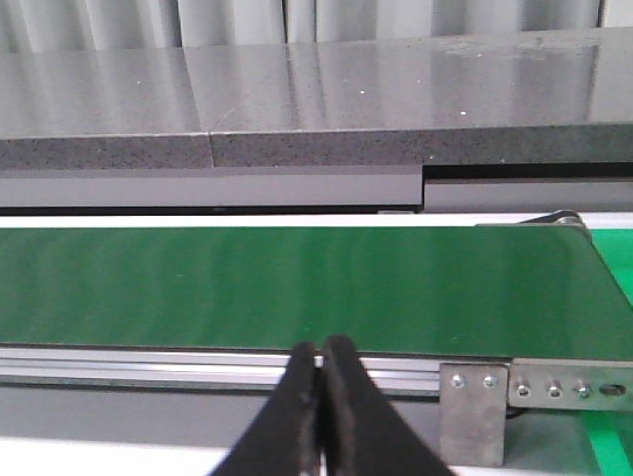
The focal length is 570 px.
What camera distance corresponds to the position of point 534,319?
31.7 centimetres

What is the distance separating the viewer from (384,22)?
1.121 m

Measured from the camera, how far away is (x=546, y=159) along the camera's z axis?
1.823 feet

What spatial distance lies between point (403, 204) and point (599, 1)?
2.396ft

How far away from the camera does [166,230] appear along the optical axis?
459mm

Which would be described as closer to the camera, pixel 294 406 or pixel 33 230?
pixel 294 406

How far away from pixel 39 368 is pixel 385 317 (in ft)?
0.671

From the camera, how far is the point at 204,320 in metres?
0.345

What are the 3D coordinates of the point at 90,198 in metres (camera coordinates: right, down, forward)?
(-0.263, -0.046, 0.671)

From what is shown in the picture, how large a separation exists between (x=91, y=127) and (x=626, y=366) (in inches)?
22.72

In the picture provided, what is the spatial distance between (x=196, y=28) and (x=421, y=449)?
126.6cm

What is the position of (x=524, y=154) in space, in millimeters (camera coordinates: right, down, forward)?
(203, -82, 557)

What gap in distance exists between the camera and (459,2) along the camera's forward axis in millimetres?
1104

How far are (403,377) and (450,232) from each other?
14.6 cm

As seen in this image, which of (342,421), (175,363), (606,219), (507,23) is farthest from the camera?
(507,23)

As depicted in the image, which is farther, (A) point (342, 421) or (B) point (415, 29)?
(B) point (415, 29)

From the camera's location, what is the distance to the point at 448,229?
42.0 cm

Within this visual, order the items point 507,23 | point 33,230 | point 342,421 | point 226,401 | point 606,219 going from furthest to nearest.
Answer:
point 507,23 > point 606,219 > point 33,230 > point 226,401 > point 342,421

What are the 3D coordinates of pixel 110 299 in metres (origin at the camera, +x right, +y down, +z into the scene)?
(-0.134, 0.040, 0.375)

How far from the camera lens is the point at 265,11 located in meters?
1.173

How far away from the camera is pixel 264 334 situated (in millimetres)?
327

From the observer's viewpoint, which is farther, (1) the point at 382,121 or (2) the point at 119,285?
(1) the point at 382,121

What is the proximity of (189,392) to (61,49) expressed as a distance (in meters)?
1.167
